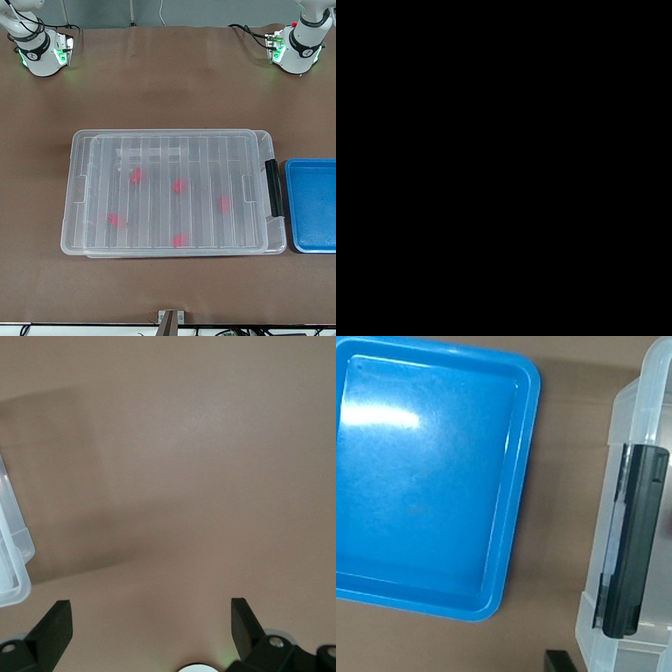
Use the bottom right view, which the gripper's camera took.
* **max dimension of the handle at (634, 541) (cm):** 17.9
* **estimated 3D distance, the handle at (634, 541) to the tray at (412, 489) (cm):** 28.0
